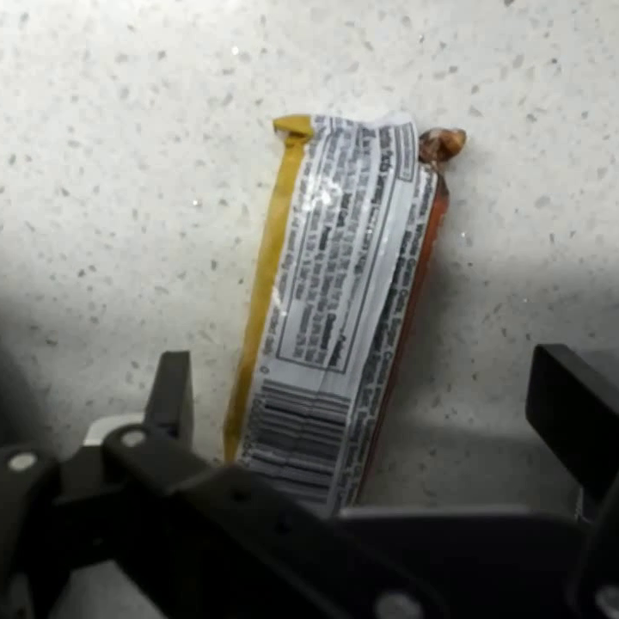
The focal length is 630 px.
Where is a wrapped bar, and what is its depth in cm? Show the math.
Position in the image: (335, 291)
Edges: (251, 295), (408, 326)
Size in the image = sqrt((408 - 251)^2 + (326 - 295)^2) = 160 px
Actual size ≈ 4.1 cm
Distance = focal length * actual size / size in the image = 630 * 4.1 / 160 = 16.1 cm
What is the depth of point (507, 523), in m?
0.09
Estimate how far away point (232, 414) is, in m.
0.17
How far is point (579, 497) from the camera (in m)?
0.19
